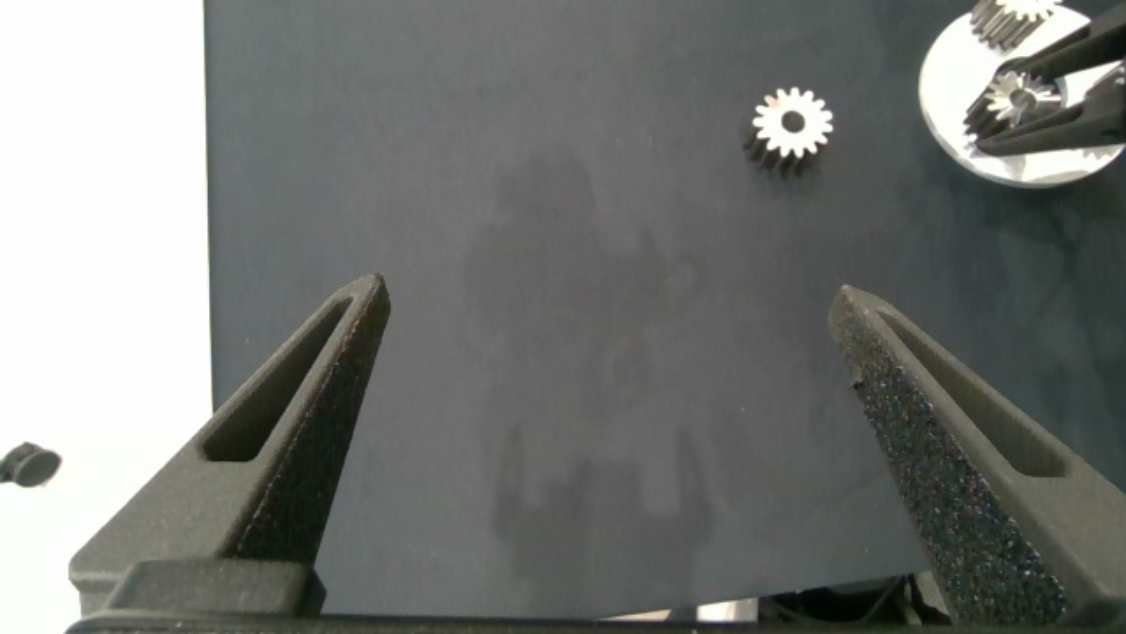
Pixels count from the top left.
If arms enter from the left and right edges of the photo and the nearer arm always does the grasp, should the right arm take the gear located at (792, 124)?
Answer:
yes
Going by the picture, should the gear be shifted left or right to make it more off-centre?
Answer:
right
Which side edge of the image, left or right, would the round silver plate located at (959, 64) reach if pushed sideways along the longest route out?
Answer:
left
